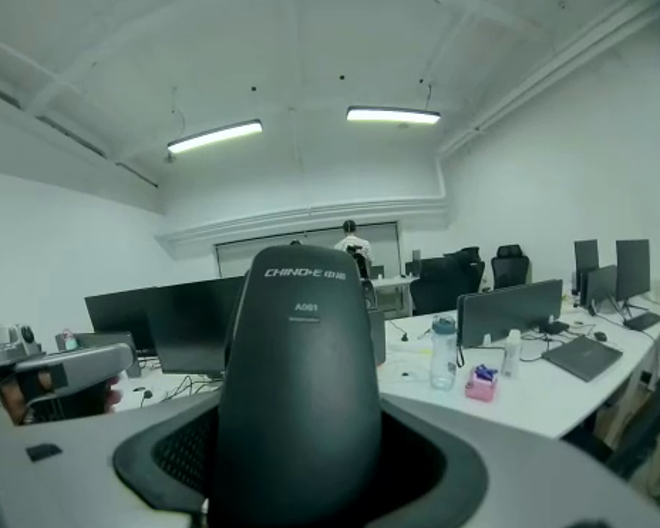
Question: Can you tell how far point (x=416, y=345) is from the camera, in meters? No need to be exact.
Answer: 1.0 meters.

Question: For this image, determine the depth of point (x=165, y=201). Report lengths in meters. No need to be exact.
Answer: 3.6 meters.

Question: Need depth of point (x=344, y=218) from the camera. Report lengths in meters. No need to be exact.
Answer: 3.8 meters.

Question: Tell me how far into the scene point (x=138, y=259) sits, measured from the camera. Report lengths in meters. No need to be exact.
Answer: 2.7 meters.

